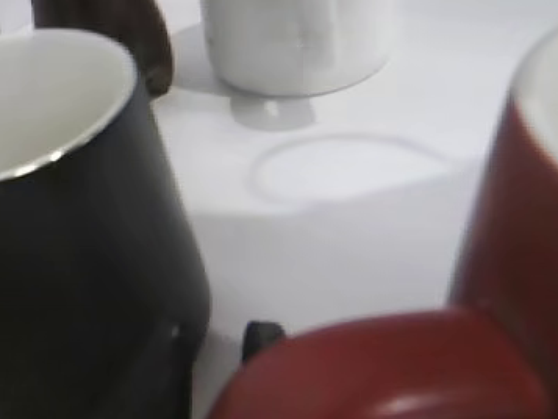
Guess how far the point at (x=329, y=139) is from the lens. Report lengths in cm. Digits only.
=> 31.1
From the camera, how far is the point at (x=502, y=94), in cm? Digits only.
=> 32.1
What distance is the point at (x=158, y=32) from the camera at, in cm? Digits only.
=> 34.4
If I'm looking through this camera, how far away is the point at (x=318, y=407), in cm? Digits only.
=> 7.2
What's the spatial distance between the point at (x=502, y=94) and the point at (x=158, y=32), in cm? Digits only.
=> 15.0
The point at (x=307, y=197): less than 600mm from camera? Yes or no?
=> Yes
